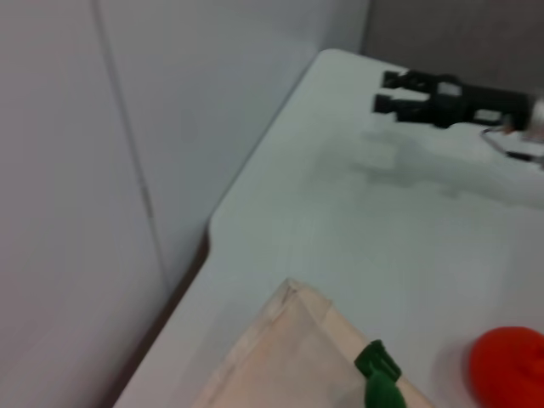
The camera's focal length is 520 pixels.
Input: Which is nearer to us in this shot, the spot at (284, 317) or the spot at (152, 83)?
Output: The spot at (152, 83)
Input: Which is nearer to us in this shot, the spot at (353, 388) or the spot at (177, 75)?
Output: The spot at (177, 75)
Input: Which is nearer to us in this shot, the spot at (130, 208) or the spot at (445, 267)?
Output: The spot at (130, 208)
